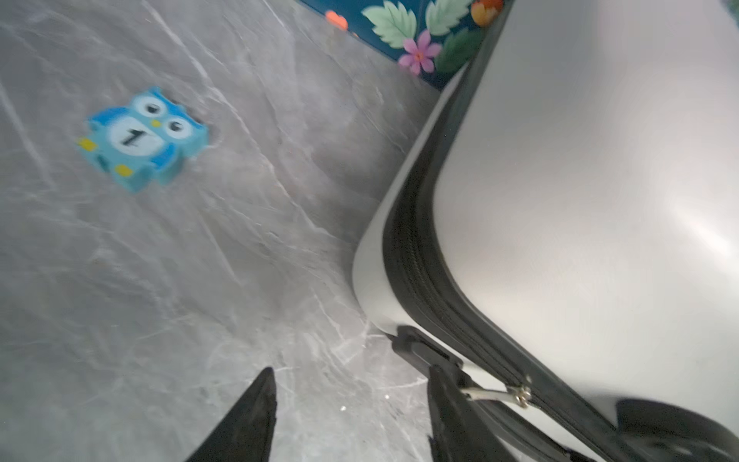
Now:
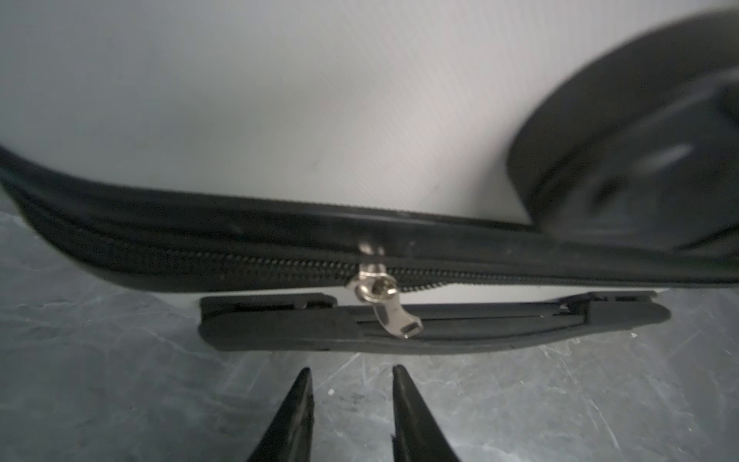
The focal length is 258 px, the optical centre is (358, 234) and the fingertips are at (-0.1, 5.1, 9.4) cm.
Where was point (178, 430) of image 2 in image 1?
[306, 356]
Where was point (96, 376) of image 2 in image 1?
[279, 294]
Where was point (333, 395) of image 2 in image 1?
[387, 399]
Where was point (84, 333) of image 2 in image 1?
[281, 264]
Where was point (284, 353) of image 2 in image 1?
[372, 352]
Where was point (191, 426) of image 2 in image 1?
[313, 360]
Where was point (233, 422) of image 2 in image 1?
[332, 374]
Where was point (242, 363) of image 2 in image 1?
[349, 342]
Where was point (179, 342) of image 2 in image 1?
[323, 304]
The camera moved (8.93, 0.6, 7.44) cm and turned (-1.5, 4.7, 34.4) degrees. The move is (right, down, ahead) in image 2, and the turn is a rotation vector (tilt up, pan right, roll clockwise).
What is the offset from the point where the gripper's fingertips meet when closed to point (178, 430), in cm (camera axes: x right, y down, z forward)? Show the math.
Same point in image 1: (306, 356)
Lens distortion: small
With the camera's turn undone = (306, 356) rotated by (1.5, -4.7, -34.4) degrees = (362, 363)
Parallax in x = 362 - 178 = 184 px
Pixels from centre = 362 - 358 = 4 px
Depth = (focal length × move right - pixels from centre × move ahead) / parallax = (258 × 8.93 - 4 × 7.44) / 184 = (2303.94 - 29.76) / 184 = 2274.18 / 184 = 12.4 cm
Right of the camera ≈ -8.7 cm
Down from the camera ≈ 8.8 cm
From the fingertips = (right, down, depth) - fingertips = (-8.7, 8.8, 12.4) - (-0.1, 5.1, 9.4) = (-8.6, 3.7, 3.0) cm
Between the fingers? no
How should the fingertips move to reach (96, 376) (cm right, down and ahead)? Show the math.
Same point in image 1: (279, 294)
Lens distortion: small
With the camera's turn undone = (279, 294) rotated by (1.5, -4.7, -34.4) degrees = (304, 329)
Parallax in x = 304 - 96 = 208 px
Pixels from centre = 304 - 358 = -54 px
Depth = (focal length × move right - pixels from centre × move ahead) / parallax = (258 × 8.93 - (-54) × 7.44) / 208 = (2303.94 - (-401.76)) / 208 = 2705.7 / 208 = 13.0 cm
Right of the camera ≈ -13.2 cm
Down from the camera ≈ 6.7 cm
From the fingertips = (right, down, depth) - fingertips = (-13.2, 6.7, 13.0) - (-0.1, 5.1, 9.4) = (-13.1, 1.6, 3.6) cm
Between the fingers? no
